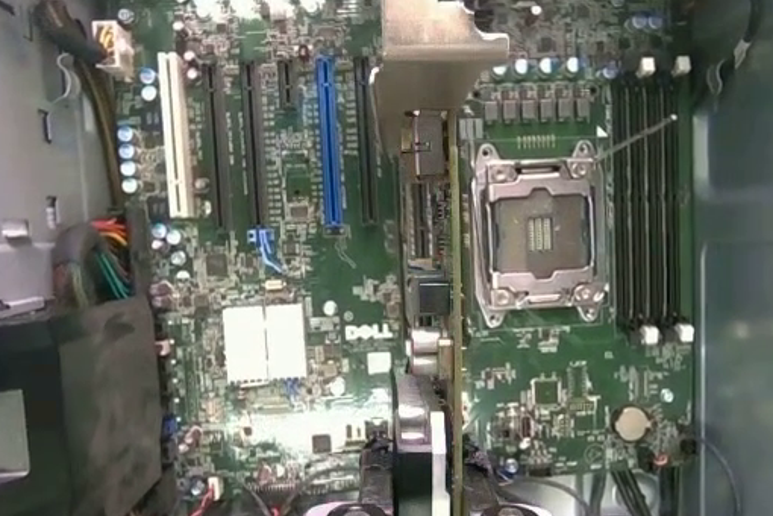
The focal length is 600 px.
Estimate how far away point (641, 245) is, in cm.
34.1
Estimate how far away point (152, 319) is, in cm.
30.8
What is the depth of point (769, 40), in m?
0.274
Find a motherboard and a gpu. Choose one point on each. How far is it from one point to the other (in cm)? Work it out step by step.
Motherboard: at (273, 340), depth ≈ 33.3 cm
Gpu: at (431, 416), depth ≈ 13.4 cm
Difference across the image ≈ 7.6 cm
Depth difference = 33.3 − 13.4 = 19.9 cm
Straight-line distance = √(difference across the image² + depth difference²) = √(7.6² + 19.9²) = 21.3 cm
